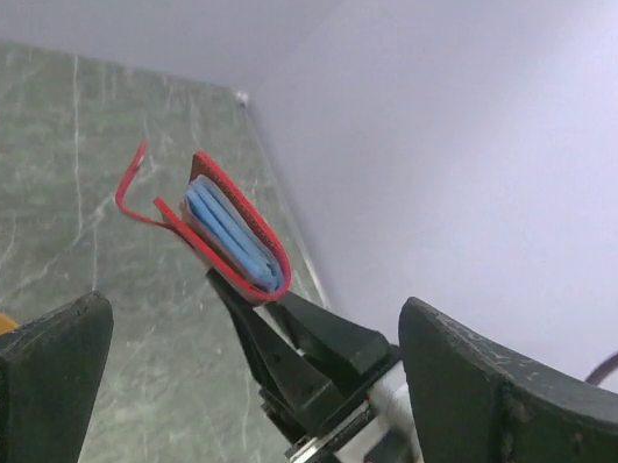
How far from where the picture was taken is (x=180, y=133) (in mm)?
836

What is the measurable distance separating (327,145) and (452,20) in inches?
11.46

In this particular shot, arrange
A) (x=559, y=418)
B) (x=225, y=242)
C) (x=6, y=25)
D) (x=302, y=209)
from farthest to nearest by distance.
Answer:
(x=302, y=209), (x=6, y=25), (x=225, y=242), (x=559, y=418)

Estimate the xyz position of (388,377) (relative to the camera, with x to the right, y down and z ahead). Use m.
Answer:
(0.037, 0.068, 0.236)

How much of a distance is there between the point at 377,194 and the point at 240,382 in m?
0.399

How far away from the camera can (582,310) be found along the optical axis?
2.287 ft

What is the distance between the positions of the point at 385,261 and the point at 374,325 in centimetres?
11.8

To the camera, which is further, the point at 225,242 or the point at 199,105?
the point at 199,105

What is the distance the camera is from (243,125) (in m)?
0.975

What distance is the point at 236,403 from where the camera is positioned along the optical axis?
2.153 feet

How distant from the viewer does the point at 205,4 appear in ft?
2.550

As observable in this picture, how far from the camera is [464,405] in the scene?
0.320 ft

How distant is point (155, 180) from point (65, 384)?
667 mm

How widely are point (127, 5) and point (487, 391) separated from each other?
780 millimetres

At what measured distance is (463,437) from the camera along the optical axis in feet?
0.323

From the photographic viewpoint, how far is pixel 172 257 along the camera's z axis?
2.293 ft

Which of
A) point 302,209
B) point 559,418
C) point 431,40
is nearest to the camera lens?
point 559,418

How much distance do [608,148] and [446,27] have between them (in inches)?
11.71

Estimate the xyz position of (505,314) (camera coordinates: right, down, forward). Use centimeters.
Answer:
(28.9, 12.3, 75.7)

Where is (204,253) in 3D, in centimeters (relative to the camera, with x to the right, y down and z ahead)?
(-4.8, 1.0, 22.5)

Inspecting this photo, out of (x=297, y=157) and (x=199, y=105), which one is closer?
(x=199, y=105)

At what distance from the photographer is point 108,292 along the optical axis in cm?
60.2

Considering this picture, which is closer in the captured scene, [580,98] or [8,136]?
[8,136]
